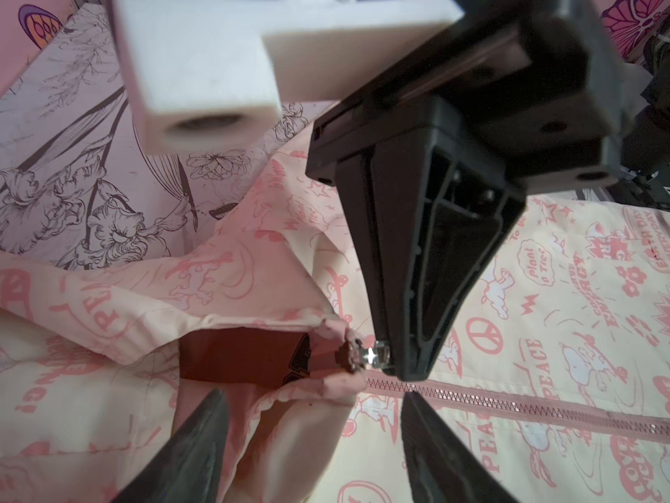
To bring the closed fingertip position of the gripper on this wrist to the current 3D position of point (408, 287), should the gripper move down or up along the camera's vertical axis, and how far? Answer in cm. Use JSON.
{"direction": "up", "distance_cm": 3.8}

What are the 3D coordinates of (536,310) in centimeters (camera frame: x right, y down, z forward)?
(18.1, 5.0, 26.6)

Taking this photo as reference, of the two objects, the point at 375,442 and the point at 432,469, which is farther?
the point at 375,442

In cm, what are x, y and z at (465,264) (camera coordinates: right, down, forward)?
(5.1, 0.5, 11.4)

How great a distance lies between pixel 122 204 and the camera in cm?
24.6

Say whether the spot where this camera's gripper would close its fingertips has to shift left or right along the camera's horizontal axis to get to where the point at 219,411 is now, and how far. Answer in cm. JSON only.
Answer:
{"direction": "left", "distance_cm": 2.7}

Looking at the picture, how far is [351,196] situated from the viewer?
0.353ft

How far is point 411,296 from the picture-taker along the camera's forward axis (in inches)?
3.89

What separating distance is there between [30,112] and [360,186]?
0.396 m

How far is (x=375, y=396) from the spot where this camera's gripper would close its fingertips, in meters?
0.125

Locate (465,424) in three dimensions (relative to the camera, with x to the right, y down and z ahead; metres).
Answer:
(0.092, 0.115, 0.209)

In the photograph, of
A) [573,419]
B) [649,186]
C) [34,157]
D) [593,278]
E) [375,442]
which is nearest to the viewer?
[375,442]

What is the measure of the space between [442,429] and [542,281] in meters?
0.273

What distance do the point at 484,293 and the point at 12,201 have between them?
0.427m

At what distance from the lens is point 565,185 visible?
10.4cm

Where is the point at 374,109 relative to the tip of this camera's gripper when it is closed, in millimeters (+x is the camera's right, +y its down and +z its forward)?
(20, -96, 4)

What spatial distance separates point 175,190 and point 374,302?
0.243m

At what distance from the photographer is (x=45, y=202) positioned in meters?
0.233

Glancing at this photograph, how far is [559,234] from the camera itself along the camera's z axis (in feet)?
1.064

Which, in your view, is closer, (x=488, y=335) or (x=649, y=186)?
(x=488, y=335)

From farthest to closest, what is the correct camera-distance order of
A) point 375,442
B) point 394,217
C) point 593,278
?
point 593,278
point 375,442
point 394,217

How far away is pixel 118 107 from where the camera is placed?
0.304m

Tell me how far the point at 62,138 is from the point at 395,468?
40.8 centimetres

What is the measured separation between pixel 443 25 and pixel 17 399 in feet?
0.729

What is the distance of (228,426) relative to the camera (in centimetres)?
8.0

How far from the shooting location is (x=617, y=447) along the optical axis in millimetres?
218

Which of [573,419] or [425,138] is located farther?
[573,419]
